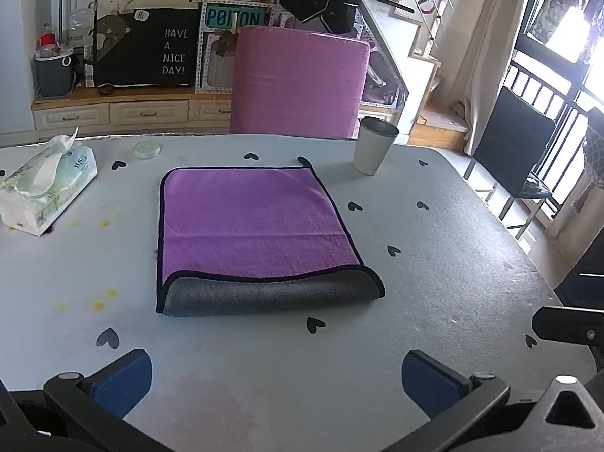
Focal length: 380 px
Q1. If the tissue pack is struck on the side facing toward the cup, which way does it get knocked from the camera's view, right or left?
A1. left

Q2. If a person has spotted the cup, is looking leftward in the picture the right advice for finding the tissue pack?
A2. yes

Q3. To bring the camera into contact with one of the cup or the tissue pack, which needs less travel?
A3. the tissue pack

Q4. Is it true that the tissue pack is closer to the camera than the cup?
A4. yes

